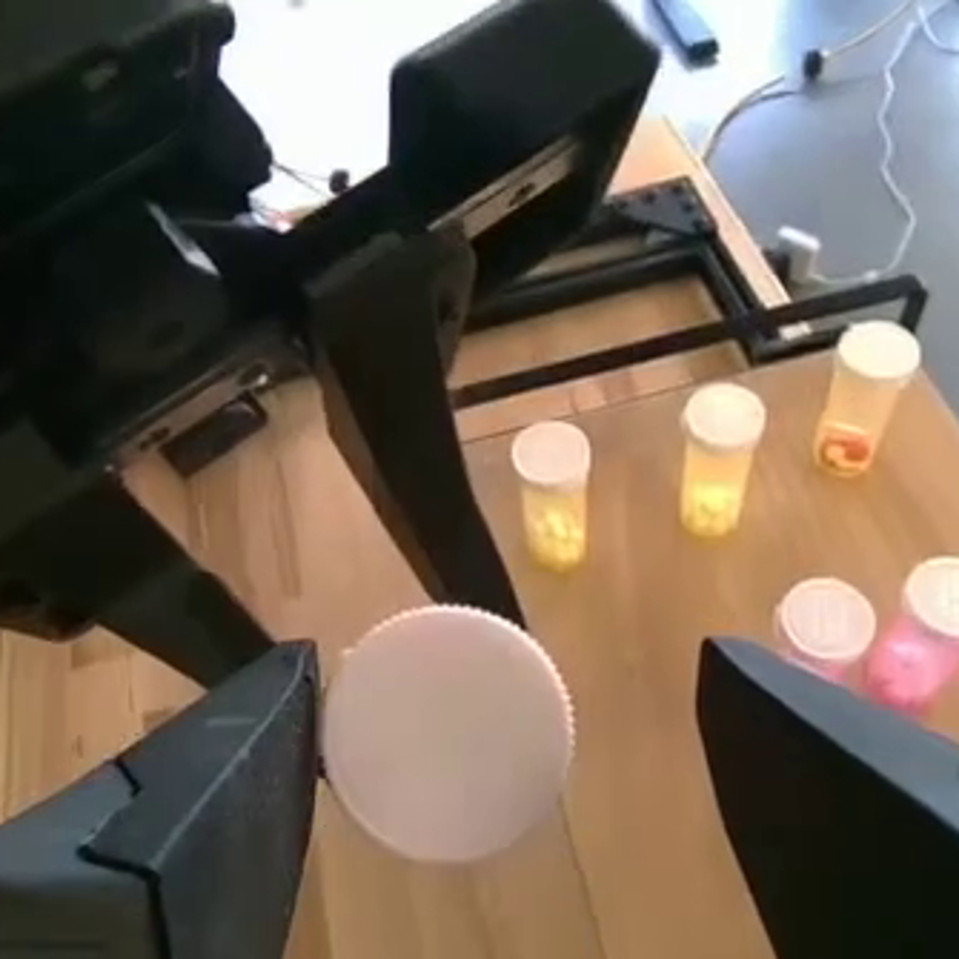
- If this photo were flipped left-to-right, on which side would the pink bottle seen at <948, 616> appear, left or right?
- left
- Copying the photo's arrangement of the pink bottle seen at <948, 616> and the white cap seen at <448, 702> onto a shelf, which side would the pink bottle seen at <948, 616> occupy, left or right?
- right
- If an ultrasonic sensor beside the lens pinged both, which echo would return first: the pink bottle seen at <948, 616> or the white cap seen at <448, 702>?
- the white cap
